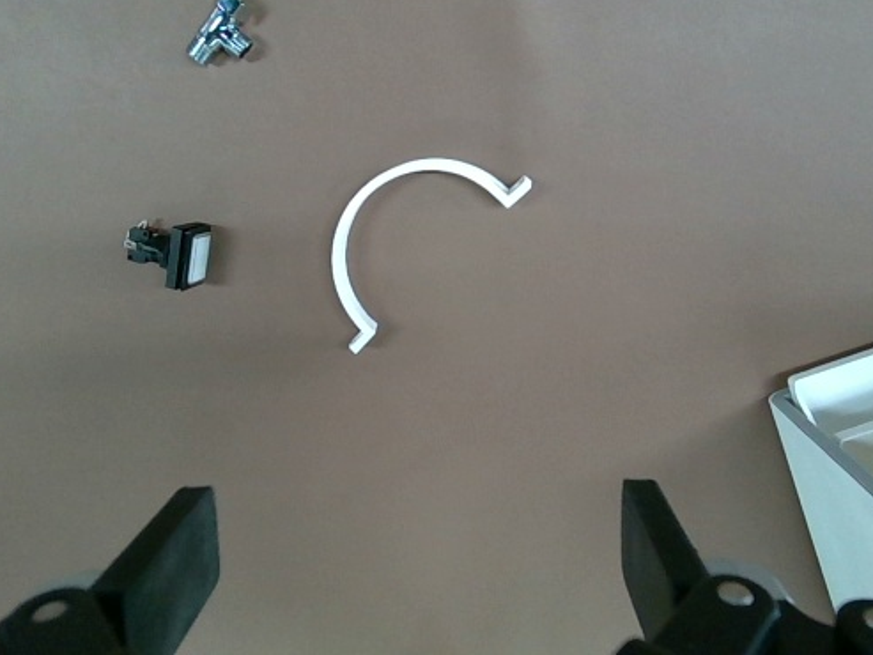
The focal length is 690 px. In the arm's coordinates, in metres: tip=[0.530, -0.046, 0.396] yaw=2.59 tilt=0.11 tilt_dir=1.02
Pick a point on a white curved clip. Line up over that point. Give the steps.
White curved clip: at (447, 167)
Going straight down, the gripper lands at: (452, 215)
Error right in the picture ≈ -0.004 m
Error up in the picture ≈ 0.040 m
Picture right, in the arm's axes = (cos(yaw), sin(yaw)) = (cos(2.59), sin(2.59)) = (-0.852, 0.524)
Picture up, in the arm's axes = (-sin(yaw), cos(yaw)) = (-0.524, -0.852)
Move = error right × picture right + error up × picture up = -0.004 × (-0.852, 0.524) + 0.040 × (-0.524, -0.852) = (-0.018, -0.036) m
Goal = tip + move = (0.530, -0.046) + (-0.018, -0.036) = (0.512, -0.082) m
Length of the move = √((-0.018)² + (-0.036)²) = 0.040 m
Lined up before moving (within 0.02 m)? 0.040 ≥ 0.02, so no
